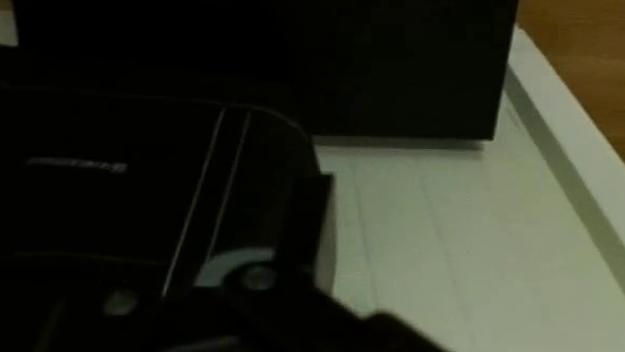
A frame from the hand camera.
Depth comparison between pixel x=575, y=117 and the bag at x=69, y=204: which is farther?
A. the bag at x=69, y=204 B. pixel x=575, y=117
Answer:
B.
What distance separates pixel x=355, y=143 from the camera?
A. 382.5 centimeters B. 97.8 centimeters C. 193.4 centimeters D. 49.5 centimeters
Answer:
B.
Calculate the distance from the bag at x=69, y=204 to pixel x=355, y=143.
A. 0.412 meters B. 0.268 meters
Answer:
A.
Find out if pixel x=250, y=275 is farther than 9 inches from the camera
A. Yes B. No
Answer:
B.
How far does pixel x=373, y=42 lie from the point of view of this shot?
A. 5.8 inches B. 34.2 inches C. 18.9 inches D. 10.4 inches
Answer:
B.
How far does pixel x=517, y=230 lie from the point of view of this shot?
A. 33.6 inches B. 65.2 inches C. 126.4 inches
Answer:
A.
